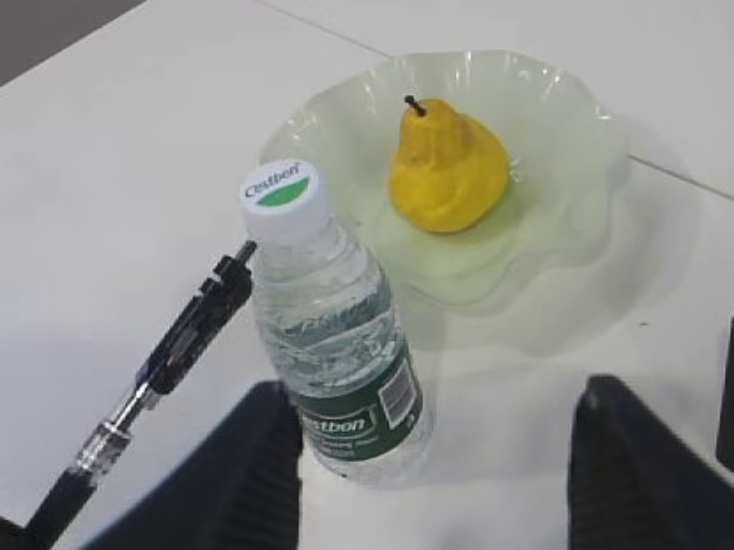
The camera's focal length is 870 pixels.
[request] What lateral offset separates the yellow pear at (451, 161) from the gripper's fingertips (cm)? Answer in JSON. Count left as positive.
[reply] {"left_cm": -2.0}
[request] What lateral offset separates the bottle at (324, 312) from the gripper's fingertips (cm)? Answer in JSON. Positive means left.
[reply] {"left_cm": 3.7}
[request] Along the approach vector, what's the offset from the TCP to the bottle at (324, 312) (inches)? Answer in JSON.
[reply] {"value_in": 7.7}
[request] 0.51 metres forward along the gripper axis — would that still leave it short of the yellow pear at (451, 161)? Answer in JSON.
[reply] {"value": false}
